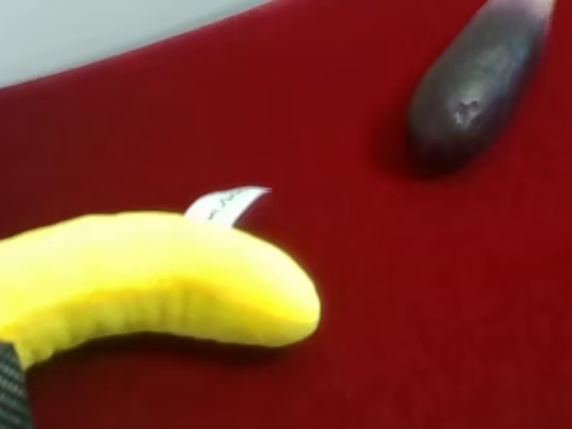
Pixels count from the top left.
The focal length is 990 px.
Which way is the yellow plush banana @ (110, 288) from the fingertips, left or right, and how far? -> 11.0 centimeters left.
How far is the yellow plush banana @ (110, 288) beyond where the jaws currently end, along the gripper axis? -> 22.0 centimeters.
